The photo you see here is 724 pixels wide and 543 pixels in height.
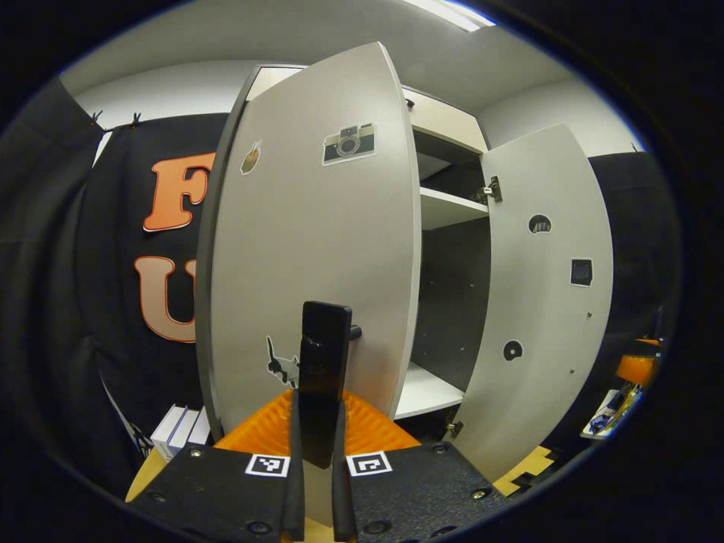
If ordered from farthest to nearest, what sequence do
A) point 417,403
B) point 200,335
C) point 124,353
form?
point 124,353 > point 417,403 > point 200,335

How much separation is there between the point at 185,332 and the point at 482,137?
1051 millimetres

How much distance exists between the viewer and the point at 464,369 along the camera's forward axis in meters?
0.486

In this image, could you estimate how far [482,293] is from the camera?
1.556ft

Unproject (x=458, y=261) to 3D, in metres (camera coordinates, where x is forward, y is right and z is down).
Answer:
(0.560, 0.240, -0.028)

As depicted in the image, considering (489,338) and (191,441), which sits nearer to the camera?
(191,441)

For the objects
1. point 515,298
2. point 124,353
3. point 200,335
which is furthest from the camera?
point 124,353

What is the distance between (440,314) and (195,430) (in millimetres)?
652

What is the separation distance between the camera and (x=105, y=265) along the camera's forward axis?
458mm

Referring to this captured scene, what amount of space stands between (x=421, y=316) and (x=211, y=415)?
600 mm

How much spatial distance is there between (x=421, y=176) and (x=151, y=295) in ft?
3.083

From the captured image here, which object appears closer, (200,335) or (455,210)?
(200,335)

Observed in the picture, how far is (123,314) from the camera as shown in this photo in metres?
0.503

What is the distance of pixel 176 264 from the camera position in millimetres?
577

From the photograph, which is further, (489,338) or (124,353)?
(124,353)

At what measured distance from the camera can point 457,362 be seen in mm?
513

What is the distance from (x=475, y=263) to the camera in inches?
19.83

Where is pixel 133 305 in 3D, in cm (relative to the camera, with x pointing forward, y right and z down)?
(51.8, -73.9, 13.0)

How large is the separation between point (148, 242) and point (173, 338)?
37.3 cm

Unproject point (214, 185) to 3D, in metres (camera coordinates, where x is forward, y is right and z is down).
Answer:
(0.254, -0.187, -0.131)

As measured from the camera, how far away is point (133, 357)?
51.1 centimetres

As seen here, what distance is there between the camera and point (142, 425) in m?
0.487

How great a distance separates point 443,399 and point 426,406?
56 mm
